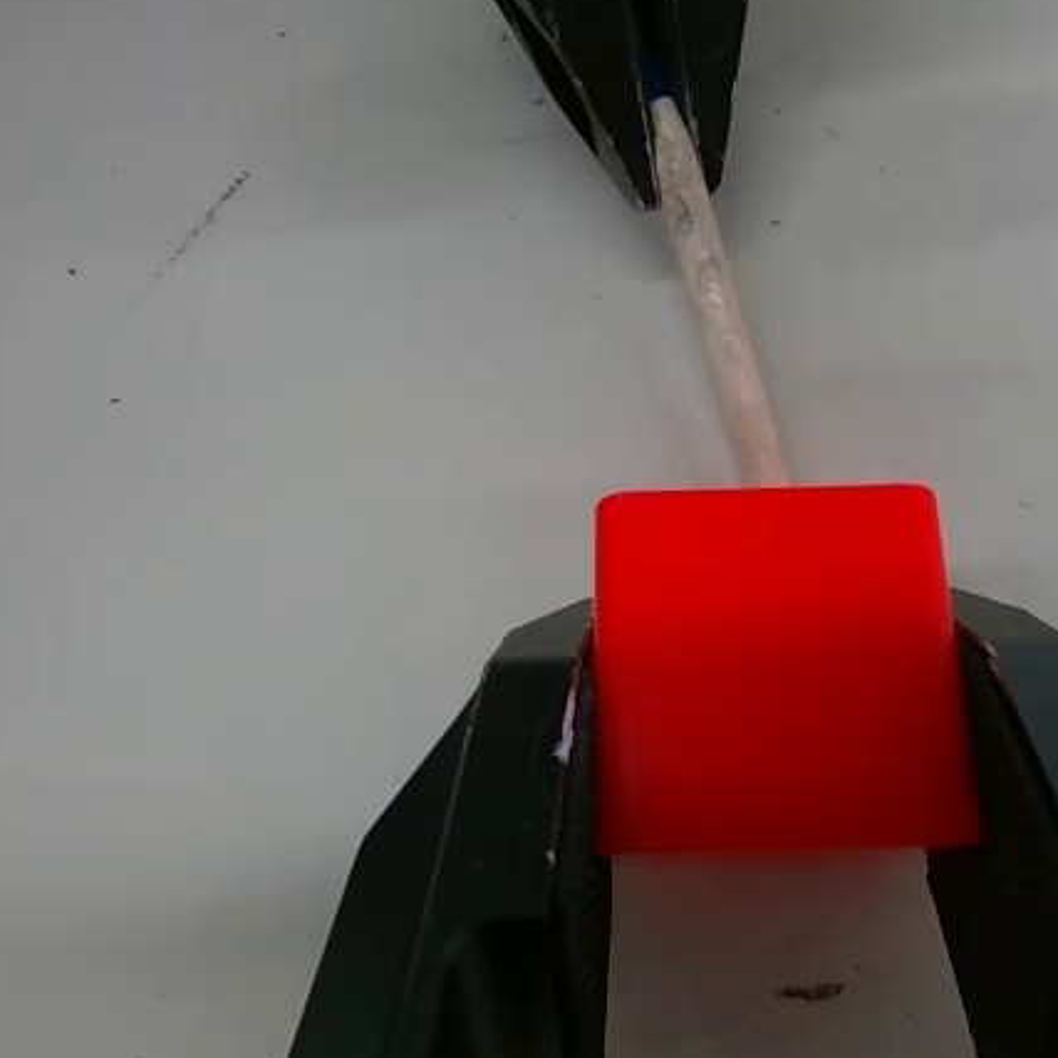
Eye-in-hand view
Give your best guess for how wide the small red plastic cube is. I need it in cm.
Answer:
2.9 cm
